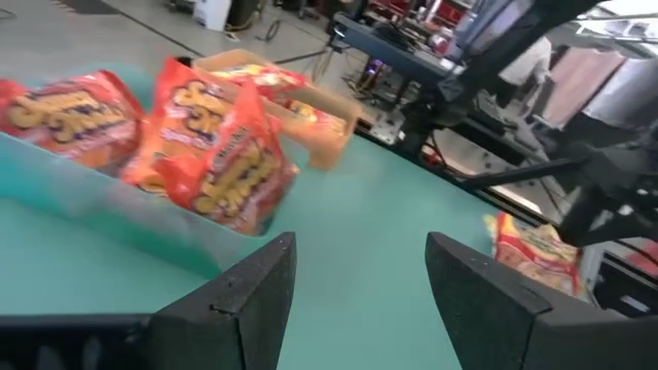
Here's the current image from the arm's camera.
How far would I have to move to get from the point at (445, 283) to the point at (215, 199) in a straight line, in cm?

21 cm

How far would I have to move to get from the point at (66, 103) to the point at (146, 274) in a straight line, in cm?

17 cm

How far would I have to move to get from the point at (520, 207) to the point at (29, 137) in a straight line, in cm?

75 cm

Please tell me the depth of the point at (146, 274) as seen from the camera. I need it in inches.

11 in

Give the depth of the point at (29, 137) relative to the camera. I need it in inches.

10 in

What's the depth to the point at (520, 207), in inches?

26 in

